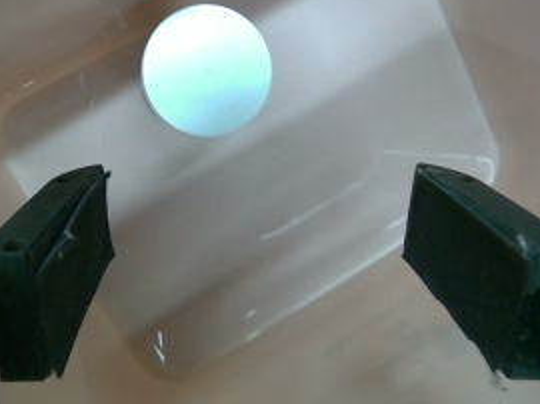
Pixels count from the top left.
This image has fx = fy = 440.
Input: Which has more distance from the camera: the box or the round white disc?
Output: Farther: the box
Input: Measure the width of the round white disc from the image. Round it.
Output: It's about 4 centimeters across.
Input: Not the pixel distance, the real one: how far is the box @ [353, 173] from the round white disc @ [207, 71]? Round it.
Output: Somewhere around 10 centimeters.
